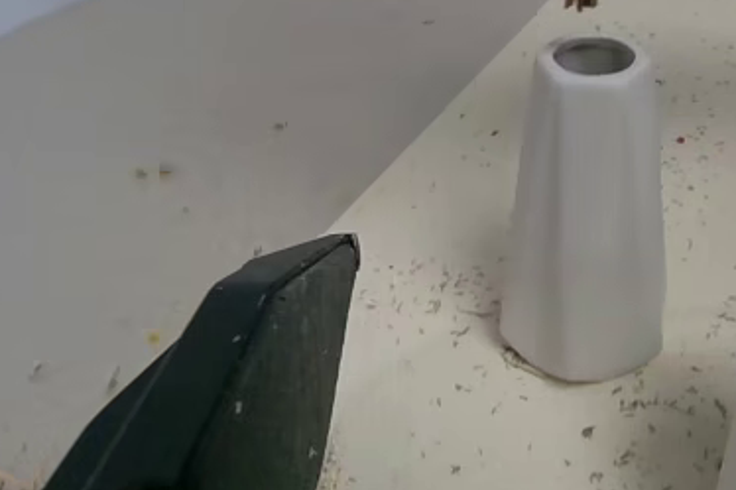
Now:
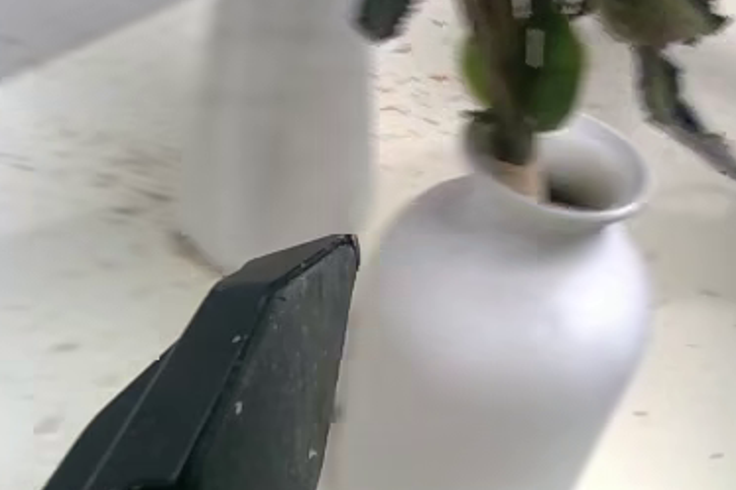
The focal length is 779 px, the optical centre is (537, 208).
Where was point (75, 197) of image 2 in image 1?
[413, 325]
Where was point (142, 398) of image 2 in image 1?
on the gripper
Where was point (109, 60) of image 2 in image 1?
[398, 185]
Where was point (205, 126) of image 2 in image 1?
[532, 266]
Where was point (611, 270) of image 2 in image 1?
out of view
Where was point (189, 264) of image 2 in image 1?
[521, 375]
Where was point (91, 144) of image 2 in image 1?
[409, 271]
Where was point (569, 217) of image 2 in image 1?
out of view
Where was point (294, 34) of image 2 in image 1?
[603, 180]
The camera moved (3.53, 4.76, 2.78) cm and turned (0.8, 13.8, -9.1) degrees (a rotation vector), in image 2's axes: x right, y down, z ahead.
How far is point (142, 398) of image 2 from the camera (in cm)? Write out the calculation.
Match in image 1: it moves with the camera, so can't triangulate
Depth ≈ 6.4 cm
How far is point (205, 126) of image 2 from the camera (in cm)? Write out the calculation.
Match in image 1: (532, 266)
Lens distortion: small
Corrected for the turn = (532, 266) rotated by (-0.8, -13.8, 9.1) degrees = (331, 262)
Parallax in y = 262 − 126 = 136 px
Pixels from centre = 262 − 208 = 54 px
Depth = (focal length × move down − pixels from centre × move ahead) ÷ parallax = (779 × 4.76 − 54 × 2.78) ÷ 136 = (3708.04 − 150.12) ÷ 136 = 3557.92 ÷ 136 = 26.2 cm
